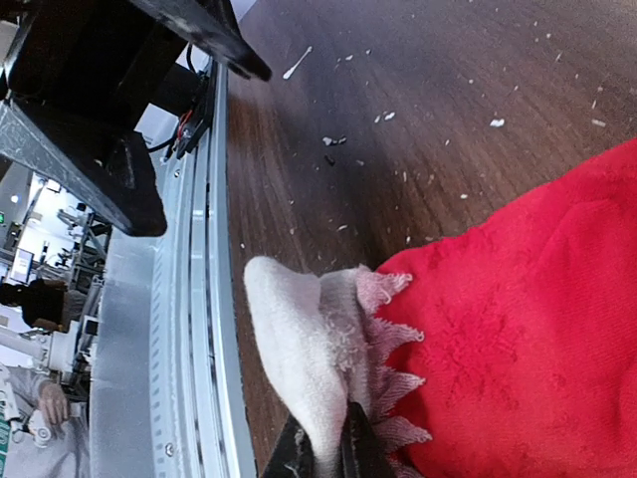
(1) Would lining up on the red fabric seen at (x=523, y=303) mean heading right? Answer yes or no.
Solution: yes
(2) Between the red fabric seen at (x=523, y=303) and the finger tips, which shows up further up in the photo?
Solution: the red fabric seen at (x=523, y=303)
